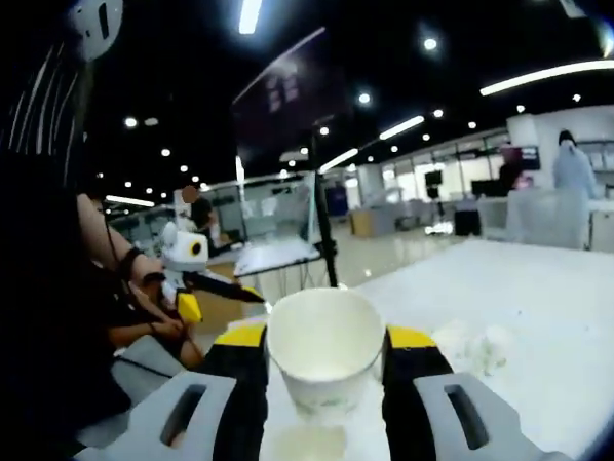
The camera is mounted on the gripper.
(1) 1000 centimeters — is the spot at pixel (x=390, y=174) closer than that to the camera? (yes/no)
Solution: yes
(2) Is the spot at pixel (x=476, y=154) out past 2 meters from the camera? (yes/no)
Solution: yes
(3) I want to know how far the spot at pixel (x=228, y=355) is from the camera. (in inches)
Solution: 2.9 inches
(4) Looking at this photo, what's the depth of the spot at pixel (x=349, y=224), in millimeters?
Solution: 5918 millimeters
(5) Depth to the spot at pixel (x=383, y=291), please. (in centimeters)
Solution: 63.8 centimeters
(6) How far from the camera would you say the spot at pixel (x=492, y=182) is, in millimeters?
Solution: 3493 millimeters
